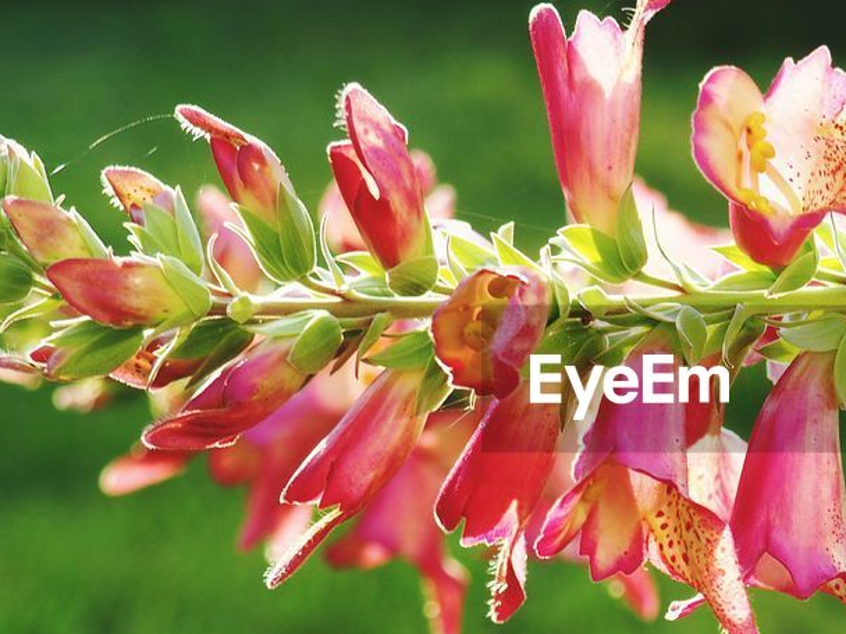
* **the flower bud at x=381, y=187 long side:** 1.3 in.
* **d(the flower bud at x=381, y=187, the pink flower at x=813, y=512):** 3.2 in.
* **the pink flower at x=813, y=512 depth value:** 17.4 in.
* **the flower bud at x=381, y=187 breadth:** 0.5 in.
